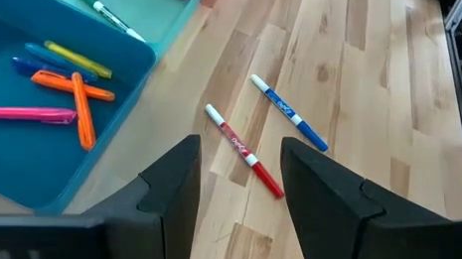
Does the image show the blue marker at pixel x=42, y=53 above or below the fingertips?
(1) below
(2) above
2
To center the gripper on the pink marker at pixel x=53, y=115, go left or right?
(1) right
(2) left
2
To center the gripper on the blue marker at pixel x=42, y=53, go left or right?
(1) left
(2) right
1
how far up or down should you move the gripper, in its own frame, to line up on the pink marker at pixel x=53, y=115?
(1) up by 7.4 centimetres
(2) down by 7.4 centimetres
2
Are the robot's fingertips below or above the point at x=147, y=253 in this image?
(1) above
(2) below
1
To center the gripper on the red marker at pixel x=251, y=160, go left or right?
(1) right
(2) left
1
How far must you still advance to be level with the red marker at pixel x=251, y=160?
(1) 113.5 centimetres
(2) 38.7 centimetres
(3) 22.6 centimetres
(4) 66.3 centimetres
3
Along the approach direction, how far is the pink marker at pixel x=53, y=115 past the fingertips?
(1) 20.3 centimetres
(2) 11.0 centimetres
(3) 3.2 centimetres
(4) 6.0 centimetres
1
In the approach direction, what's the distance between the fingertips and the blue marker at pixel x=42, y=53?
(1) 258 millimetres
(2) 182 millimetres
1
